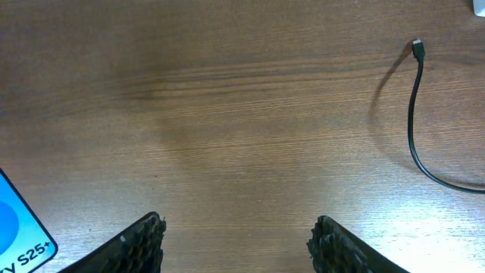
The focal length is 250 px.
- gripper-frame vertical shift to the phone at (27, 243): down 108 mm
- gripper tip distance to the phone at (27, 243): 236 mm
